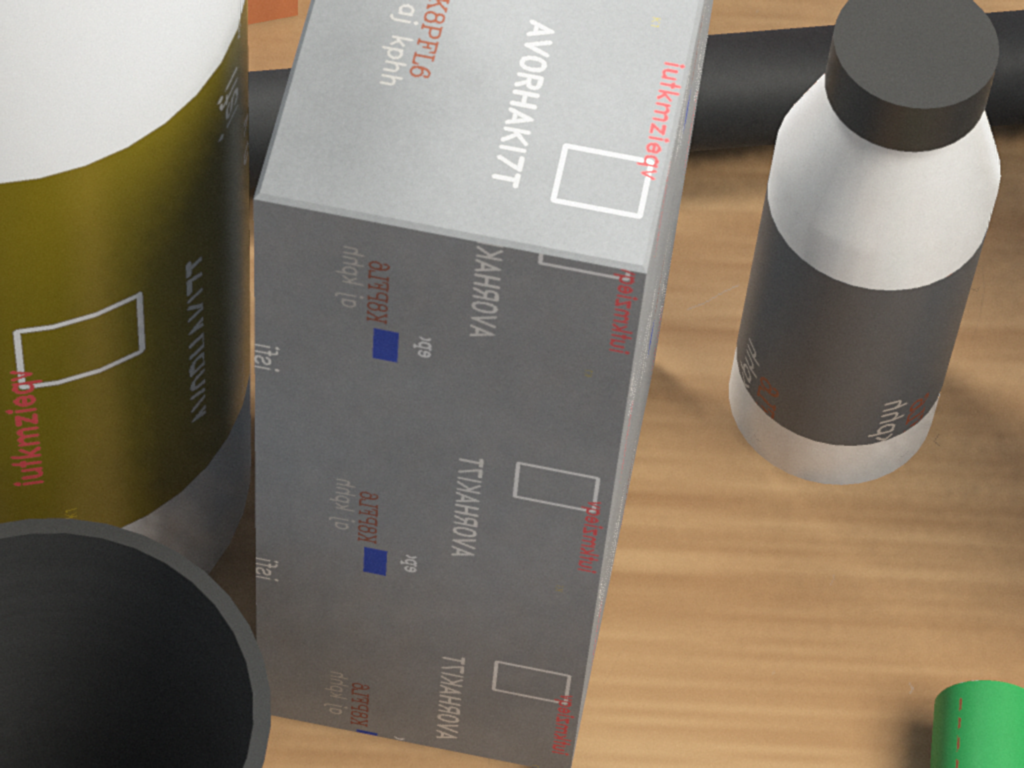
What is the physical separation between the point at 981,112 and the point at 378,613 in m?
0.143

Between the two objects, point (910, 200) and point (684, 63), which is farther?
point (910, 200)

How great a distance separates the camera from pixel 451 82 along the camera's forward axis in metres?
0.570

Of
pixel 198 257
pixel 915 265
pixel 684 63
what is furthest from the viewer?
pixel 915 265

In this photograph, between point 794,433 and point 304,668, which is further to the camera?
point 794,433

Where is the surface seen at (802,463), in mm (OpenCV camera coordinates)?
(59, 16, 731)

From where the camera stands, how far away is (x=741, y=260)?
76.5cm

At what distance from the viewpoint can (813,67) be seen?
763mm

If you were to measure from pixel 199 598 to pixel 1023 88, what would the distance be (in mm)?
239

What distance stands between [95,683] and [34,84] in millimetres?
147

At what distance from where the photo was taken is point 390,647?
0.667 meters

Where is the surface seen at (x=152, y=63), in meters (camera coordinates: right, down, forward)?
(-0.057, -0.051, 0.567)

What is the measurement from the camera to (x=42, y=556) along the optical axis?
0.635 meters

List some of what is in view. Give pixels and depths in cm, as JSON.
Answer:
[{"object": "bottle", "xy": [869, 242], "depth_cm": 66.6}]

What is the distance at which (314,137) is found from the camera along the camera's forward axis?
56.3 cm

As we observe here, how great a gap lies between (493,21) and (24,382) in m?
0.110

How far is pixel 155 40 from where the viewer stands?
1.848 ft

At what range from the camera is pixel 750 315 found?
0.714 m
